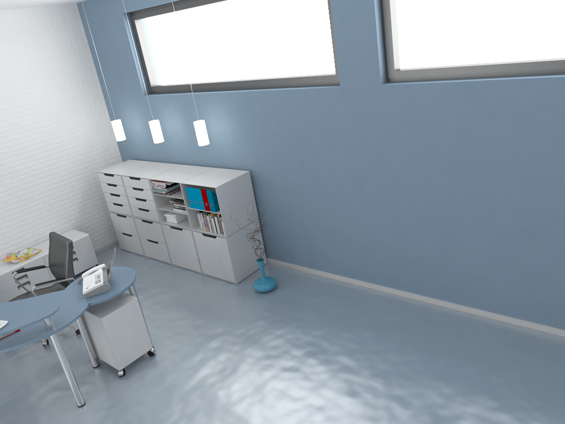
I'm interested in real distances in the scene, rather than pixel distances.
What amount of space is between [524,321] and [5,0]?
18.2ft

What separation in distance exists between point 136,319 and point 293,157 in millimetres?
2131

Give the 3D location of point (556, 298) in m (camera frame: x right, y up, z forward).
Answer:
(2.11, -0.66, 3.76)

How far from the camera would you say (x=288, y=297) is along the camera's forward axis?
5.00 m

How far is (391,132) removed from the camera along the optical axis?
4.11 metres

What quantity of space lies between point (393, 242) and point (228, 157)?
2.11m

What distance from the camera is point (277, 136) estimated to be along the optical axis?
4.94 m

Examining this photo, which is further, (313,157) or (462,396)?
(313,157)

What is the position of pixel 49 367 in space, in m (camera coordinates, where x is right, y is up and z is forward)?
(-2.15, -1.44, 4.52)

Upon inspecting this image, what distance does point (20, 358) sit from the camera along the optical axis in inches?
187

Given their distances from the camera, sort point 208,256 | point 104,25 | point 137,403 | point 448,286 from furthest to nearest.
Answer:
point 104,25 > point 208,256 > point 448,286 > point 137,403

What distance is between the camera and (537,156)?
3.46 metres

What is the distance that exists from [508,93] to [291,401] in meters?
2.71

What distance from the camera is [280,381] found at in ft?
12.7

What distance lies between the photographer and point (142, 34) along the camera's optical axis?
5.87m

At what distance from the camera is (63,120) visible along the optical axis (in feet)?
20.6

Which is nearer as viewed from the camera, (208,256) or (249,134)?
(249,134)

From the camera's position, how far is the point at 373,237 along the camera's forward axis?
4.66 meters

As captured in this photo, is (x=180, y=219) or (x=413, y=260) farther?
(x=180, y=219)

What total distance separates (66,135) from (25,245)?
149cm

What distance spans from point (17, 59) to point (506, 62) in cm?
529

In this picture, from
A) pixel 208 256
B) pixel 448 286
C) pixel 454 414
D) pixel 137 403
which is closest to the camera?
pixel 454 414

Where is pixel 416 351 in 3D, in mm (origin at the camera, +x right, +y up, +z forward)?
(1082, -1122, 3941)
